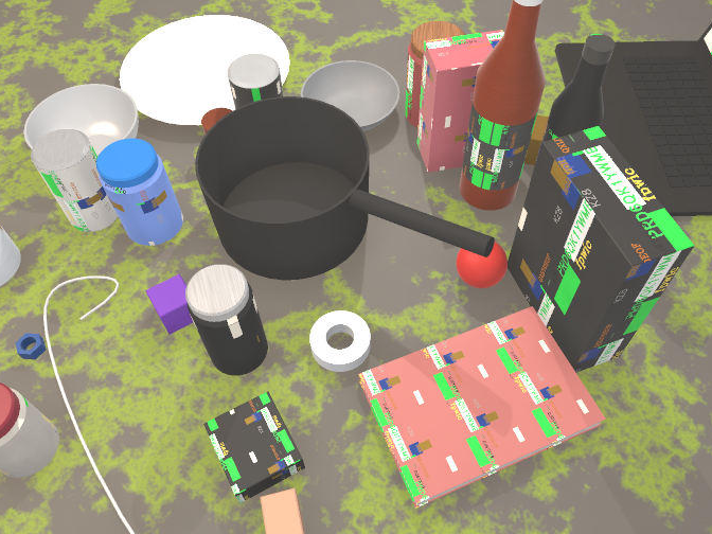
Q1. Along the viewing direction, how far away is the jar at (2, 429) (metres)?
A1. That's 0.600m.

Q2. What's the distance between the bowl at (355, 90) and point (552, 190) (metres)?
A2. My estimate is 0.436m.

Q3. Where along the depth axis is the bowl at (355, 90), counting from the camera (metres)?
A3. Somewhere near 0.980m.

